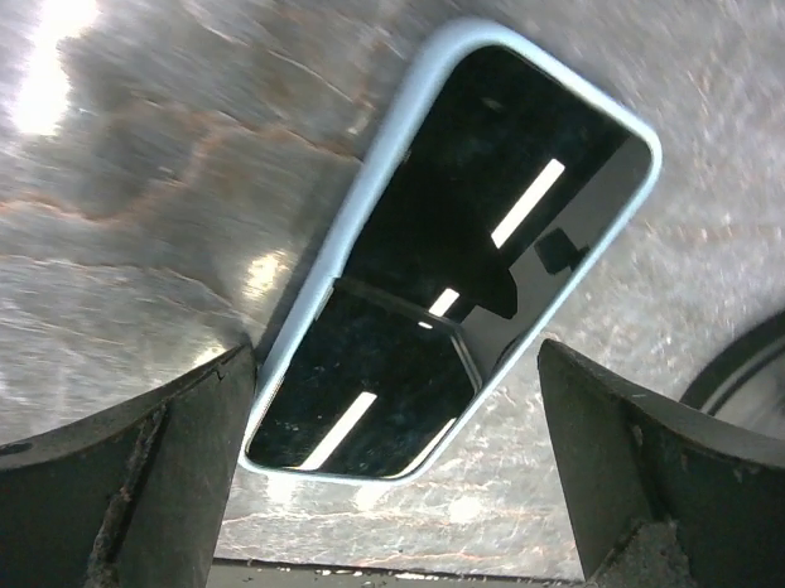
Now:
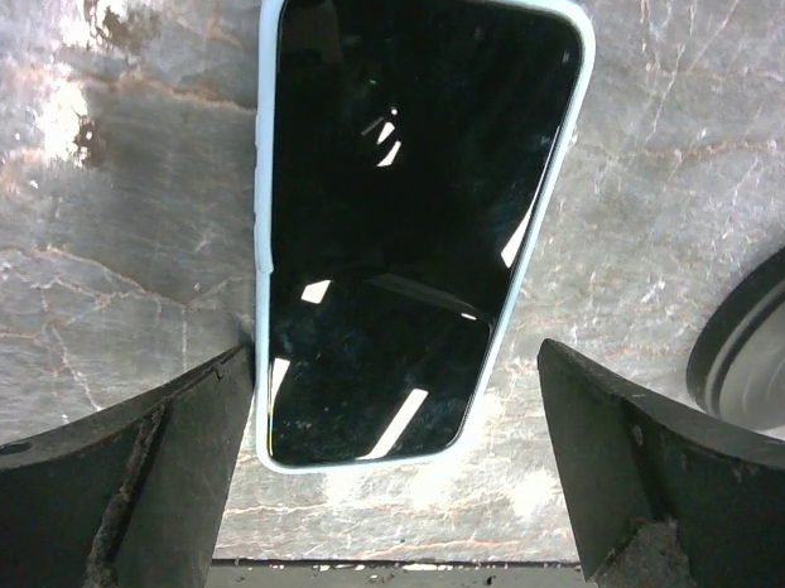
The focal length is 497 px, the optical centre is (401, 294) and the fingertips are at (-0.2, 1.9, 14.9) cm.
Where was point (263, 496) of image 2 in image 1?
[289, 503]
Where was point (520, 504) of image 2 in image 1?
[510, 523]
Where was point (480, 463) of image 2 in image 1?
[484, 484]
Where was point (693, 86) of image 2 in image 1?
[727, 181]
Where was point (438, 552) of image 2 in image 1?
[429, 563]
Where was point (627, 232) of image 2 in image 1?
[651, 294]
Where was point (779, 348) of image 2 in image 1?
[756, 406]
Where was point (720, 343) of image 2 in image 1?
[708, 395]
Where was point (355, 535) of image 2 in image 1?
[360, 543]
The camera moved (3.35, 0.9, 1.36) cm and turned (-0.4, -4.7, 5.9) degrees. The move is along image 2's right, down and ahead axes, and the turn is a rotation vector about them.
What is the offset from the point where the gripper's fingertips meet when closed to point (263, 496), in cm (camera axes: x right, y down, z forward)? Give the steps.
In image 1: (289, 503)
Lens distortion: small
Without the rotation = (289, 503) rotated by (0.4, 4.7, -5.9) degrees = (353, 504)
Parallax in x = 353 - 263 = 90 px
Pixels from centre = 353 - 401 = -48 px
Depth = (focal length · move right - pixels from centre · move ahead) / parallax = (497 · 3.35 - (-48) · 1.36) / 90 = (1664.95 - (-65.28)) / 90 = 1730.23 / 90 = 19.2 cm
Right of the camera = (x - centre x) · depth / focal length = (263 - 401) · 19.2 / 497 = -5.3 cm
Down from the camera = (y - centre y) · depth / focal length = (496 - 294) · 19.2 / 497 = 7.8 cm
Offset = (right, down, depth) - fingertips = (-5.3, 7.8, 19.2) - (-0.2, 1.9, 14.9) = (-5.1, 5.9, 4.3) cm
Between the fingers? no
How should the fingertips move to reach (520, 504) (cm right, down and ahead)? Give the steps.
In image 1: (510, 523)
Lens distortion: small
Without the rotation = (510, 523) rotated by (0.4, 4.7, -5.9) degrees = (577, 509)
Parallax in x = 577 - 520 = 57 px
Pixels from centre = 577 - 401 = 176 px
Depth = (focal length · move right - pixels from centre · move ahead) / parallax = (497 · 3.35 - 176 · 1.36) / 57 = (1664.95 - 239.36) / 57 = 1425.59 / 57 = 25.0 cm
Right of the camera = (x - centre x) · depth / focal length = (520 - 401) · 25.0 / 497 = 6.0 cm
Down from the camera = (y - centre y) · depth / focal length = (504 - 294) · 25.0 / 497 = 10.6 cm
Offset = (right, down, depth) - fingertips = (6.0, 10.6, 25.0) - (-0.2, 1.9, 14.9) = (6.2, 8.7, 10.1) cm
Between the fingers? no
